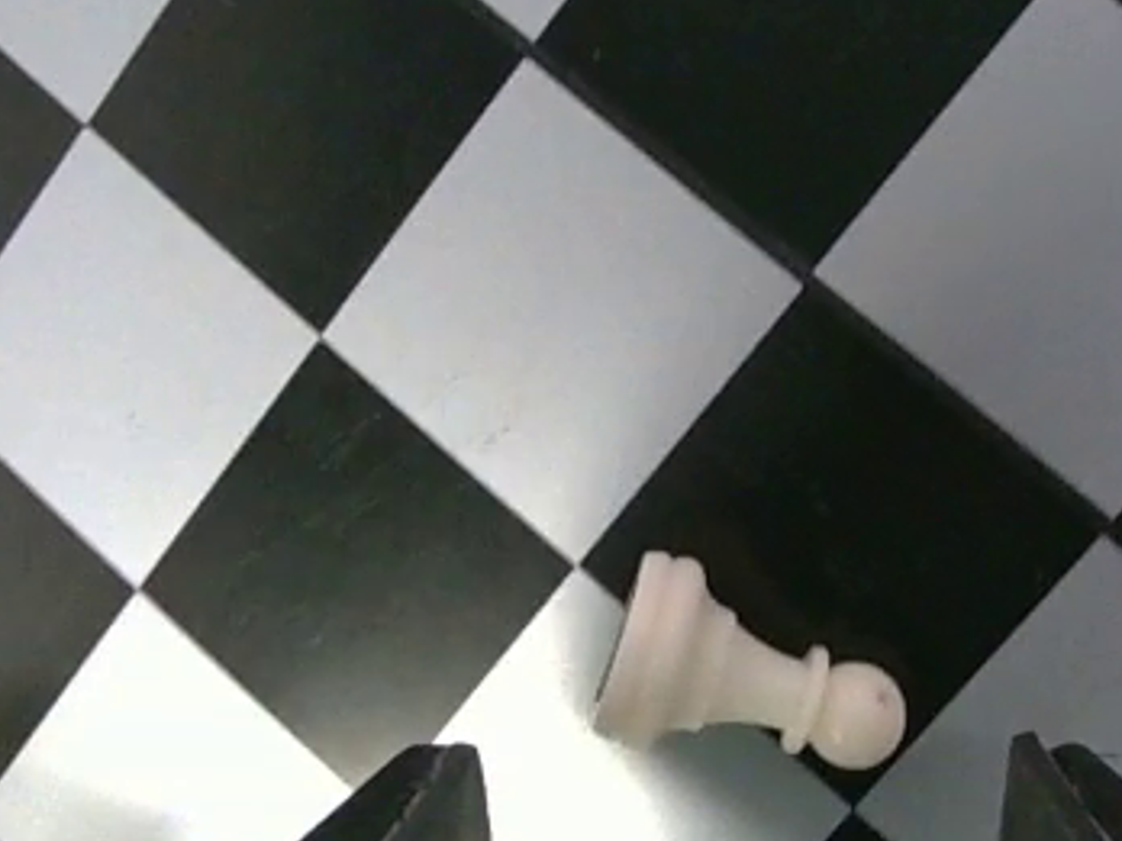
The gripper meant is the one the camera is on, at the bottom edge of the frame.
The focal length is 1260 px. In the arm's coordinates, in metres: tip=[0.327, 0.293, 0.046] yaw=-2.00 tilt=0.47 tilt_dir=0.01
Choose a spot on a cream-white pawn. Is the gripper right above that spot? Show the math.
Cream-white pawn: pixel (688, 671)
Going straight down, the gripper lands at: (775, 764)
Offset right in the image ≈ -0.005 m
Offset up in the image ≈ 0.010 m
Image right, in the arm's axes = (cos(yaw), sin(yaw)) = (cos(-2.00), sin(-2.00)) = (-0.416, -0.909)
Image up, in the arm's axes = (-sin(yaw), cos(yaw)) = (0.909, -0.416)
Move = offset right × image right + offset up × image up = -0.005 × (-0.416, -0.909) + 0.010 × (0.909, -0.416) = (0.011, 0.000) m
Target = tip + move = (0.327, 0.293) + (0.011, 0.000) = (0.338, 0.293) m
Distance to move = √(0.011² + 0.000²) = 0.011 m
Lined up (within 0.02 m)? 0.011 < 0.02, so yes
